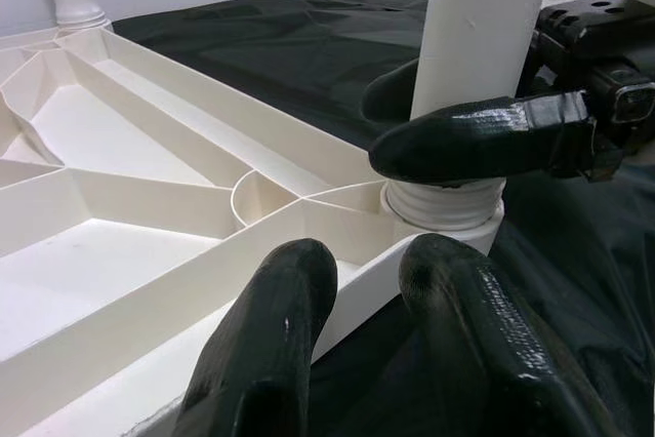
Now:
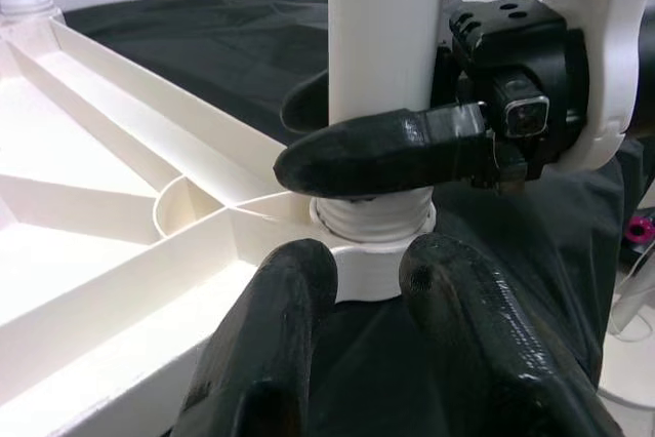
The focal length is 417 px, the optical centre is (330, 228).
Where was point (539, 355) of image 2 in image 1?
on the gripper
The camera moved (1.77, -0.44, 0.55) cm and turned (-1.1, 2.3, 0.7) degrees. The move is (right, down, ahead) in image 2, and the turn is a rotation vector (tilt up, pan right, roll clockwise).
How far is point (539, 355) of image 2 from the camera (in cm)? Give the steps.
In image 1: it moves with the camera, so can't triangulate
Estimated depth ≈ 5.7 cm
